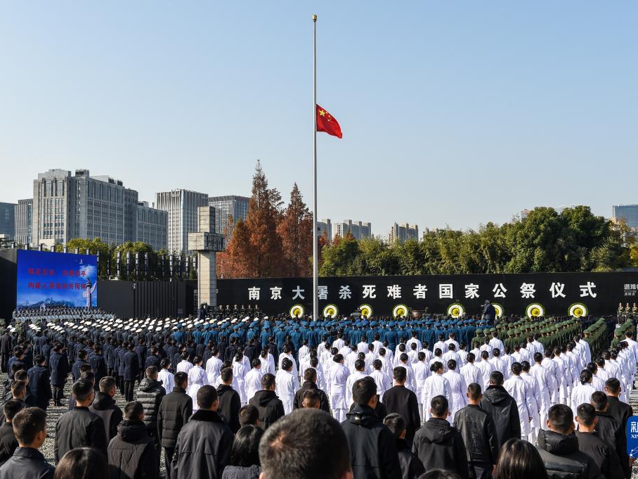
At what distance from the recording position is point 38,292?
111ft

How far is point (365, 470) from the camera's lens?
4.69 meters

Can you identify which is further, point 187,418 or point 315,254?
point 315,254

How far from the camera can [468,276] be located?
32056 mm

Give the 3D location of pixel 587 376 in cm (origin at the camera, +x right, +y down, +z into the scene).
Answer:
(368, 188, 871)

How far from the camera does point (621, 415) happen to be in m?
6.58

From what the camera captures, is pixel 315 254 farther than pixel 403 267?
No

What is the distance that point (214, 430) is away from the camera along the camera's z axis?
529 cm

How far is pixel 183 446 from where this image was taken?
5.33 m

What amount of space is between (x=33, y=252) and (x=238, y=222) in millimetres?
24263

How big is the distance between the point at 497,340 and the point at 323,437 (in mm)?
14397

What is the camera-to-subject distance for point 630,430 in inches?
257

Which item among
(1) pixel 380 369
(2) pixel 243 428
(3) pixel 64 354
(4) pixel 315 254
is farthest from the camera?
(4) pixel 315 254

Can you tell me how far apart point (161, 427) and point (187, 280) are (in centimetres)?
2886

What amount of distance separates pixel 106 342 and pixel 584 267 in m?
37.2

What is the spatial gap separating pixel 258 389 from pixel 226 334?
970 cm

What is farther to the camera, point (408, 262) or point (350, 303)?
point (408, 262)

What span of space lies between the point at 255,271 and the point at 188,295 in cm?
2073

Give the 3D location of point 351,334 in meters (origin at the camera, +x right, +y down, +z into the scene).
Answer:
(1.04, 3.01, 20.25)

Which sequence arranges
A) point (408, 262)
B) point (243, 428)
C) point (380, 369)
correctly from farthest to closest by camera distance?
1. point (408, 262)
2. point (380, 369)
3. point (243, 428)

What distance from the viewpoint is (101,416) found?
6.59 meters

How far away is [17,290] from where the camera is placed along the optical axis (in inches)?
1283

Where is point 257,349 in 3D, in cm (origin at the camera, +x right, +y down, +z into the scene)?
(-162, 289, 1691)
